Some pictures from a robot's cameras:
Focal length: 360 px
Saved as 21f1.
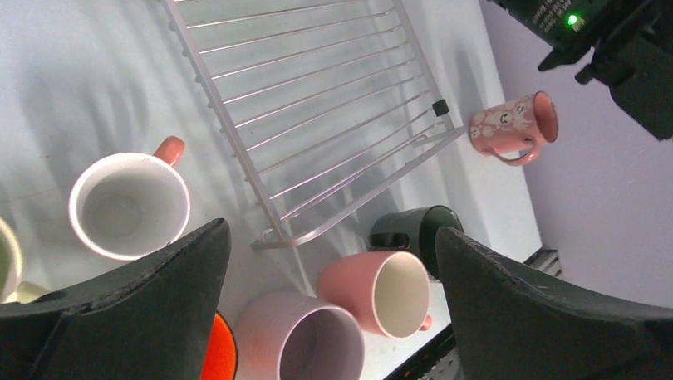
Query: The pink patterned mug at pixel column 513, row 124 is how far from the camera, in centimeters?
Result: 57.8cm.
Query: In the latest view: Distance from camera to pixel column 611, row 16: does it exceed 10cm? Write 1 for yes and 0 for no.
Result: 1
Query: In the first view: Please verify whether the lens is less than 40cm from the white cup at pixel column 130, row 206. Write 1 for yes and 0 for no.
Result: 1
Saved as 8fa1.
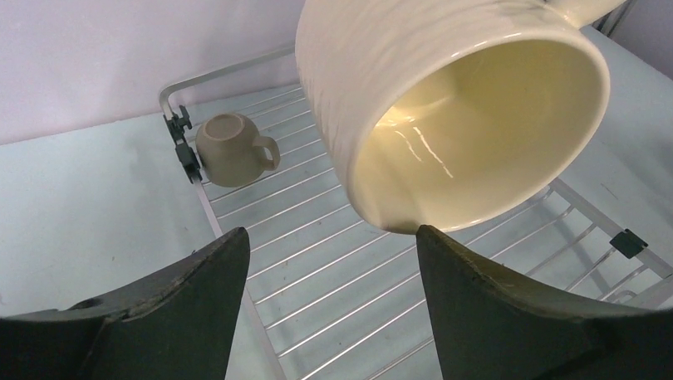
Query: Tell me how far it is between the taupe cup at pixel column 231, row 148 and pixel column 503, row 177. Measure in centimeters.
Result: 25.3cm.
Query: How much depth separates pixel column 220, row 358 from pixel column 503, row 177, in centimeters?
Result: 3.6cm.
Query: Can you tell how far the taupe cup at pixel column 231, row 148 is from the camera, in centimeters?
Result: 33.4cm.
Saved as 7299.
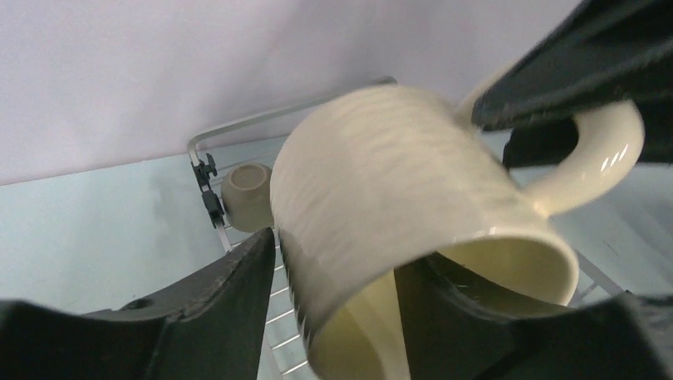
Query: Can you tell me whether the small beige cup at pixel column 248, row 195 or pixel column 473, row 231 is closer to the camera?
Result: Pixel column 473, row 231.
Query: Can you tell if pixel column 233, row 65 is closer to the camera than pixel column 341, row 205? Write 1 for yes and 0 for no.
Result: 0
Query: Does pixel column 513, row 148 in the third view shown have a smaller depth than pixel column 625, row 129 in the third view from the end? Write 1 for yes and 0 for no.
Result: 1
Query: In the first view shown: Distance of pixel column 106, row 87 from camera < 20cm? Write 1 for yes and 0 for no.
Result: 0
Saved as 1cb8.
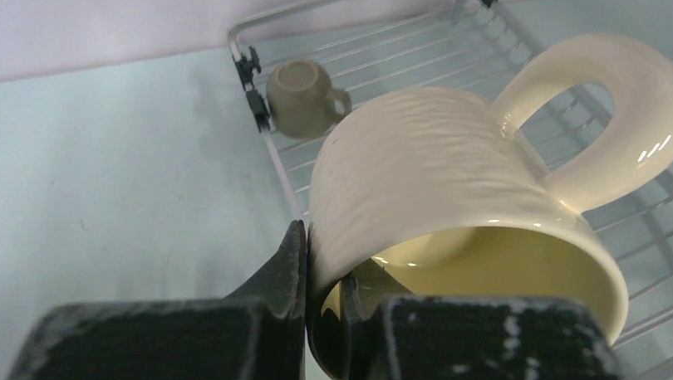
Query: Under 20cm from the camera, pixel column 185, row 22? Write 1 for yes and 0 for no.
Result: 0
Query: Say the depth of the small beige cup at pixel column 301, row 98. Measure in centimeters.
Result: 31.6cm.
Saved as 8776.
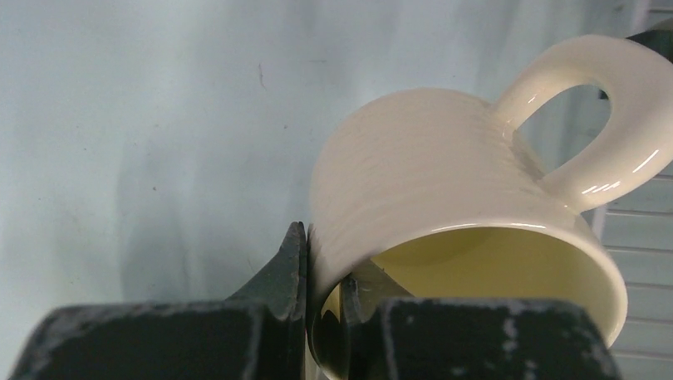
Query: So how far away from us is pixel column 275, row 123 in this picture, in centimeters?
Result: 26.6cm.
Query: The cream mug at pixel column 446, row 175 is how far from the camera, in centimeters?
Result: 9.3cm.
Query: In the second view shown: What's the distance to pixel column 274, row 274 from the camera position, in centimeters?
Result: 35.5cm.
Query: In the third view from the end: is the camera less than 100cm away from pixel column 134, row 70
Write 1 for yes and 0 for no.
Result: 1
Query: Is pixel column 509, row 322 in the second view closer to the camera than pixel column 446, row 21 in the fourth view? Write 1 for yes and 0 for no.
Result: 1
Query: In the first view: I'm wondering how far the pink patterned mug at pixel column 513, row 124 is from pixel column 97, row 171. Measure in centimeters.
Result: 57.2cm.
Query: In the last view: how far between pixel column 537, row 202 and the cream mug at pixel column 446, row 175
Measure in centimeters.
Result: 2.3cm.
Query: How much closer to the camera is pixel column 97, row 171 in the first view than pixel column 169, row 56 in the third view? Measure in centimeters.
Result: 21.7cm.
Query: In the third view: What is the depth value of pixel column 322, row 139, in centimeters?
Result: 12.9cm.
